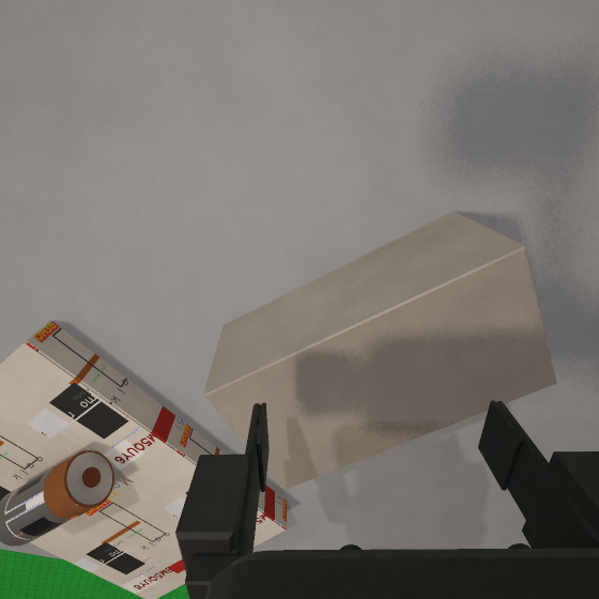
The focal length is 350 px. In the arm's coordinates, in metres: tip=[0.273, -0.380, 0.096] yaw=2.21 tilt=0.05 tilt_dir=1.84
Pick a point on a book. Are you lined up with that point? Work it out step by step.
Book: pixel (139, 447)
Spot straight below the gripper: (359, 373)
Gap right in the image ≈ -0.128 m
Gap up in the image ≈ -0.083 m
Image right, in the arm's axes = (cos(yaw), sin(yaw)) = (cos(2.21), sin(2.21)) = (-0.597, 0.803)
Image up, in the arm's axes = (-sin(yaw), cos(yaw)) = (-0.803, -0.597)
Move = gap right * image right + gap up * image up = -0.128 * (-0.597, 0.803) + (-0.083) * (-0.803, -0.597) = (0.143, -0.053) m
Target = tip + move = (0.273, -0.380) + (0.143, -0.053) = (0.416, -0.433) m
Distance to move = sqrt(0.143^2 + (-0.053)^2) = 0.153 m
Lined up (within 0.02 m)? 0.153 >= 0.02, so no
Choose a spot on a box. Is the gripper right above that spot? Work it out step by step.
Box: pixel (385, 349)
Spot straight below the gripper: (359, 373)
Gap right in the image ≈ 0.011 m
Gap up in the image ≈ 0.012 m
Image right, in the arm's axes = (cos(yaw), sin(yaw)) = (cos(2.21), sin(2.21)) = (-0.597, 0.803)
Image up, in the arm's axes = (-sin(yaw), cos(yaw)) = (-0.803, -0.597)
Move = gap right * image right + gap up * image up = 0.011 * (-0.597, 0.803) + 0.012 * (-0.803, -0.597) = (-0.016, 0.002) m
Target = tip + move = (0.273, -0.380) + (-0.016, 0.002) = (0.257, -0.378) m
Distance to move = sqrt((-0.016)^2 + 0.002^2) = 0.016 m
Lined up (within 0.02 m)? 0.016 < 0.02, so yes
